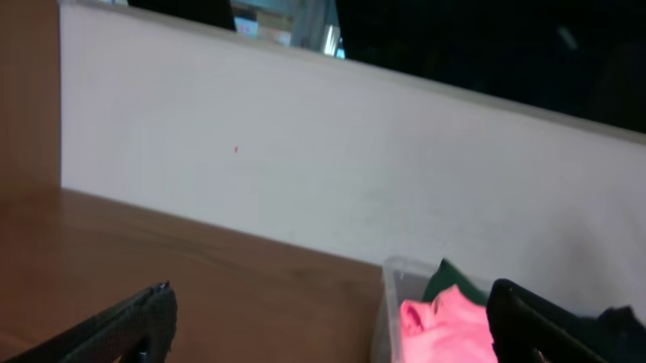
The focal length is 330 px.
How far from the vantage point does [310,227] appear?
2.208 feet

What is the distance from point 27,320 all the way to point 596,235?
0.918 metres

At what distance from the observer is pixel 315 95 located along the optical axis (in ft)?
1.959

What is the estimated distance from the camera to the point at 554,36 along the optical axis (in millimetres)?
605

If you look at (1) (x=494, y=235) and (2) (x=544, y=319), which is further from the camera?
(1) (x=494, y=235)

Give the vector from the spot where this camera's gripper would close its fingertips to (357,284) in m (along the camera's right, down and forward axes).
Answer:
(0.063, 0.152, 0.497)

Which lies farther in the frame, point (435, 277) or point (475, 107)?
point (475, 107)

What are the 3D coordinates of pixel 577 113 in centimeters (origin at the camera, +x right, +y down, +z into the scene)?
(50.1, -13.5, 63.8)

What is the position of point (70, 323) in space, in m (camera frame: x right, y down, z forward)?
(-0.297, 0.166, 0.379)

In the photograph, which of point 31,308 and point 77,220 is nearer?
point 31,308

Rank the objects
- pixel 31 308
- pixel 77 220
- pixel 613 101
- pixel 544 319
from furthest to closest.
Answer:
pixel 613 101
pixel 77 220
pixel 31 308
pixel 544 319

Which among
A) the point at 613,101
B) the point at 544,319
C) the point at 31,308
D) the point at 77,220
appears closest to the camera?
the point at 544,319

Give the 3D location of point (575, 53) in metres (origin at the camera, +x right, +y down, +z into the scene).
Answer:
(0.476, -0.242, 0.611)

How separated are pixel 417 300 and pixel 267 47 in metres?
0.483

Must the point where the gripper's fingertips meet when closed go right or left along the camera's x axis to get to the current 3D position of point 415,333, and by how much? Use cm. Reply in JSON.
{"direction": "right", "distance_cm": 8.5}

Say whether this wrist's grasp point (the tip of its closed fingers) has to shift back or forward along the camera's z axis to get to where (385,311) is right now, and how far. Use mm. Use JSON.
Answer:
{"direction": "forward", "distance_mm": 290}

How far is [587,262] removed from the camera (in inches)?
25.85

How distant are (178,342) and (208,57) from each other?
46.5 centimetres

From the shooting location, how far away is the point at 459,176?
2.040ft

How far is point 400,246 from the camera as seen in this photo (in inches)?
26.48

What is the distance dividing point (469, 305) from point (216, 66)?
54.8 cm

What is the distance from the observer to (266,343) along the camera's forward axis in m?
0.421

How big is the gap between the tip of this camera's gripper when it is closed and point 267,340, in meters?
0.379

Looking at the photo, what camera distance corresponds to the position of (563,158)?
1.968ft

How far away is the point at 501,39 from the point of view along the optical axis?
61.1 cm

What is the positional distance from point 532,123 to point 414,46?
0.257m

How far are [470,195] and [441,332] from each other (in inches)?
15.77
